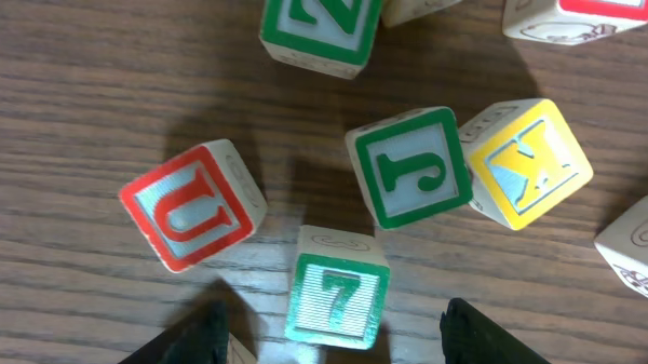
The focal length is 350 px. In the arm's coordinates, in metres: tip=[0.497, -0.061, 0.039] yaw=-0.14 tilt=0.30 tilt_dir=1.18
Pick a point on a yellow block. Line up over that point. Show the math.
Yellow block: at (528, 162)
Where the gripper would land: (325, 294)
Offset right in the image ≈ 0.061 m
Offset up in the image ≈ 0.042 m
Image right, in the arm's axes = (cos(yaw), sin(yaw)) = (cos(-0.14), sin(-0.14)) = (0.990, -0.140)
Image up, in the arm's axes = (-sin(yaw), cos(yaw)) = (0.140, 0.990)
Move = offset right * image right + offset up * image up = 0.061 * (0.990, -0.140) + 0.042 * (0.140, 0.990) = (0.066, 0.033) m
Target = tip + move = (0.497, -0.061) + (0.066, 0.033) = (0.563, -0.028) m
Distance to move = sqrt(0.066^2 + 0.033^2) = 0.074 m
Lined up before moving (within 0.02 m)? 0.074 >= 0.02, so no
